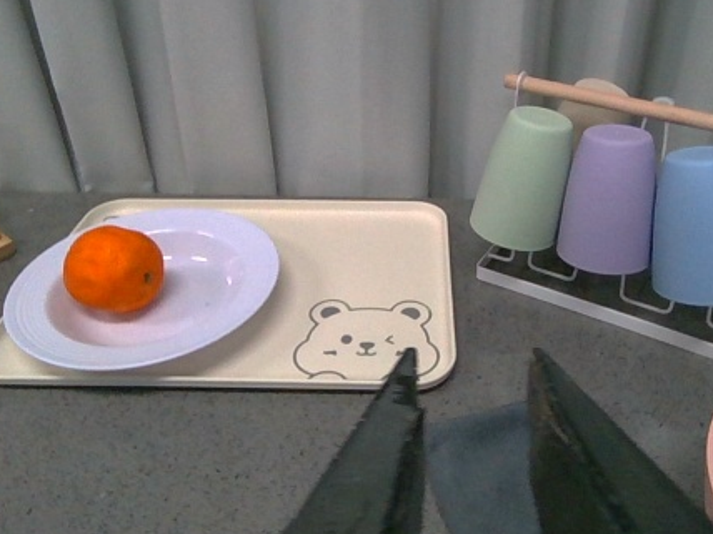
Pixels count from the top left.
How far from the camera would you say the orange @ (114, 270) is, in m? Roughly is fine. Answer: 0.54 m
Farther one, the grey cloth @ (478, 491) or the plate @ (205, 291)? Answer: The plate
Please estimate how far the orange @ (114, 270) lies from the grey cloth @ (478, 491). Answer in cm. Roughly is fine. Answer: 34 cm
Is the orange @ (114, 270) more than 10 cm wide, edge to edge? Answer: No
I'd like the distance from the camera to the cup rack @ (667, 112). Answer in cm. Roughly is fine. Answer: 54 cm
